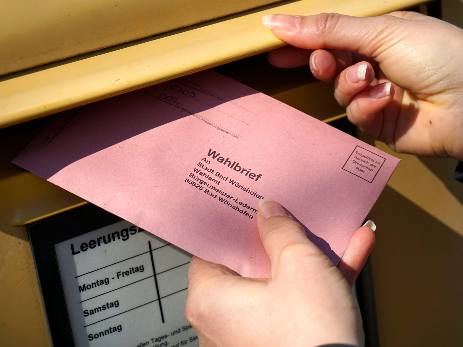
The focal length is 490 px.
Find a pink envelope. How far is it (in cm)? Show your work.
Location: (211, 166)
Opposite edges: (32, 142), (381, 189)
Span in the image = √((381 - 32)² + (189 - 142)²) = 352 px
Real span ≈ 17.8 cm
Distance = focal length · real span / span in the image = 490 · 17.8 / 352 = 24.8 cm
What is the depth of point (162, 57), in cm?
22.8
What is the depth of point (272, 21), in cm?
24.3
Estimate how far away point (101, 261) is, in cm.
25.7
